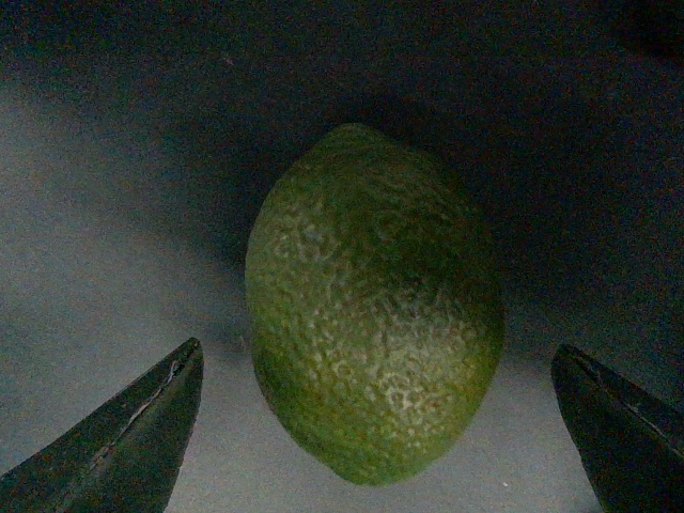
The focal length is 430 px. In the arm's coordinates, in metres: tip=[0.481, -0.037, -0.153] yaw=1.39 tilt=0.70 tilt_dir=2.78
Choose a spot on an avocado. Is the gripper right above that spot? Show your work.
Avocado: pixel (374, 309)
Spot straight below the gripper: (375, 357)
Gap right in the image ≈ -0.006 m
Gap up in the image ≈ 0.009 m
Image right, in the arm's axes = (cos(yaw), sin(yaw)) = (cos(1.39), sin(1.39)) = (0.180, 0.984)
Image up, in the arm's axes = (-sin(yaw), cos(yaw)) = (-0.984, 0.180)
Move = gap right × image right + gap up × image up = -0.006 × (0.180, 0.984) + 0.009 × (-0.984, 0.180) = (-0.010, -0.004) m
Target = tip + move = (0.481, -0.037) + (-0.010, -0.004) = (0.471, -0.041) m
Length of the move = √((-0.010)² + (-0.004)²) = 0.011 m
Lined up (within 0.02 m)? 0.011 < 0.02, so yes
